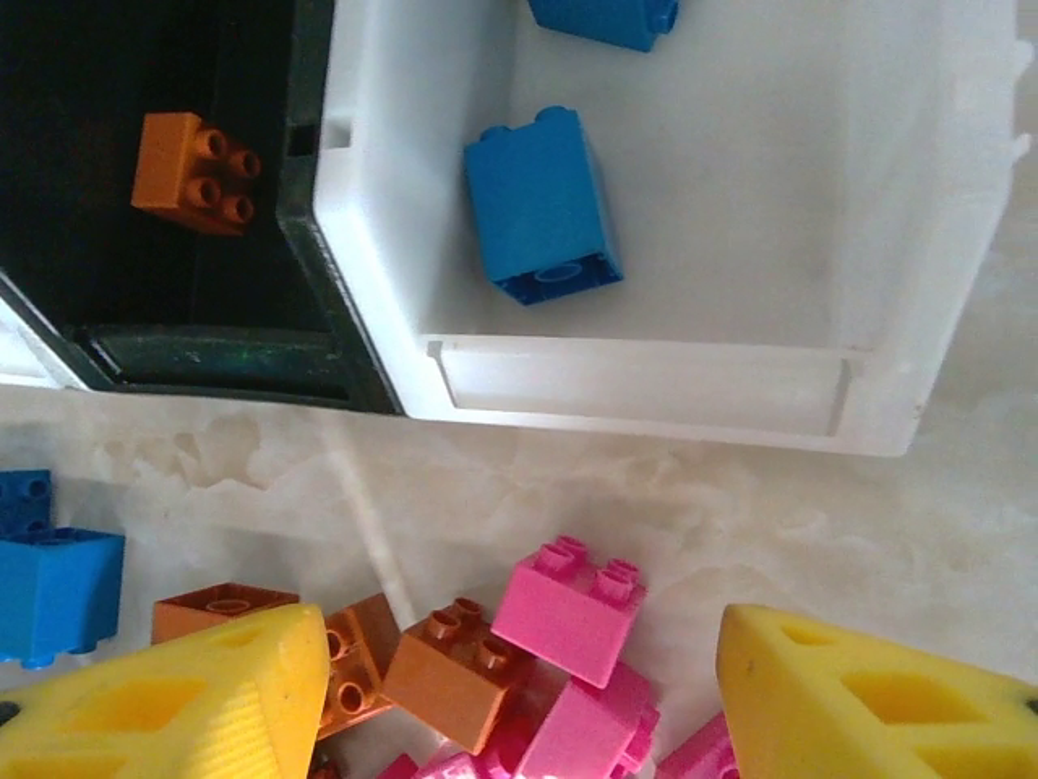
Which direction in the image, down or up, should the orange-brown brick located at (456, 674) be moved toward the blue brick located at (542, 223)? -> up
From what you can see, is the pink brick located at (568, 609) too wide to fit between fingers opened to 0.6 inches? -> yep
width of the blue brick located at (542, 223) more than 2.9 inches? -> nope
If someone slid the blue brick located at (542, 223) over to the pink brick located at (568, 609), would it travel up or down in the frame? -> down
